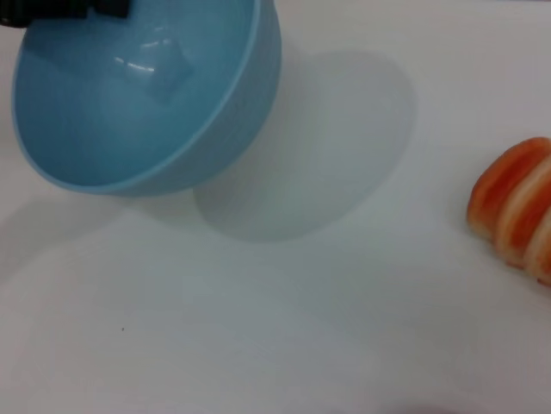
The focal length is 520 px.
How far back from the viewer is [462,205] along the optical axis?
0.901 ft

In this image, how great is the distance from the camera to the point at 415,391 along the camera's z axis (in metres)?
0.250

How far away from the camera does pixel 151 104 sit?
0.329m

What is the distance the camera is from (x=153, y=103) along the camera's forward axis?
12.95 inches

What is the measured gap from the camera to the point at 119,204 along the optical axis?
376mm

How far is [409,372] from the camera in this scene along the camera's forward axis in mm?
253

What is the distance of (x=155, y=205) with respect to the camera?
361 millimetres
